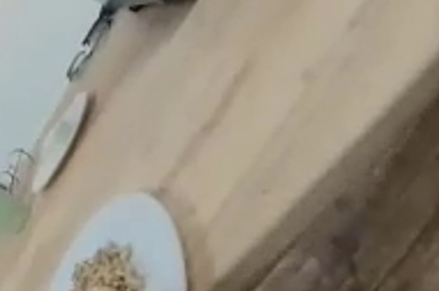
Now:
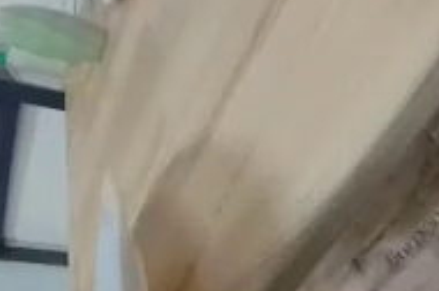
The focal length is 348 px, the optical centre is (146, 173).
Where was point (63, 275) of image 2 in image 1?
out of view
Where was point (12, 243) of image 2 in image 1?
out of view
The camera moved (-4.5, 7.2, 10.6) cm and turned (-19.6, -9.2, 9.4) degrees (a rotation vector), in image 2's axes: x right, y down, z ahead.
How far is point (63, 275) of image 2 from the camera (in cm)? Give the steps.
Match in image 1: out of view, so can't triangulate
Depth ≈ 166.7 cm
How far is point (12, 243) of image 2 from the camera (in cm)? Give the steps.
Match in image 1: out of view, so can't triangulate
Depth ≈ 160.4 cm
